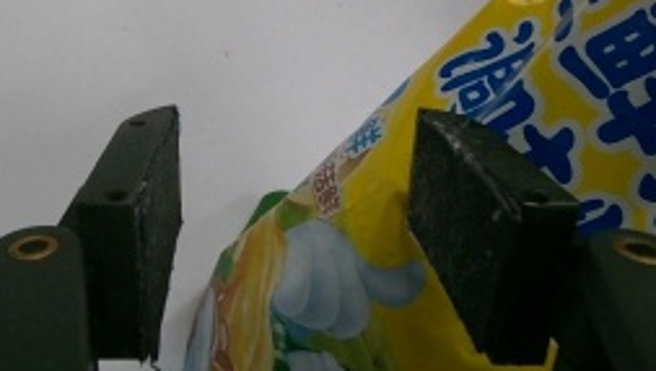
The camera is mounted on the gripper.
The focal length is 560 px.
The point at x=436, y=224 to the pouch at pixel x=600, y=55, how far? About 3.9 cm, straight-line.
Distance from the point at x=465, y=66 to the point at x=496, y=216? About 5.7 cm.
From the camera's point of view, is the point at x=289, y=16 or the pouch at pixel x=600, y=55 farther away? The point at x=289, y=16 is the farther one.
Of the two, the point at x=465, y=66 and the point at x=436, y=224, which one is farther back? The point at x=465, y=66, I'd say.
What's the z-distance of the point at x=328, y=125 from the camera? 25.1 cm.
What's the length of the vector from the point at x=245, y=81 to the point at x=289, y=16? Straight line: 5.1 cm.
Quick one: depth of the point at x=646, y=94? That's 9.6 cm.
From the camera's point of view, how much farther is the point at x=245, y=81 than the point at x=496, y=216? I'd say 16.1 cm.
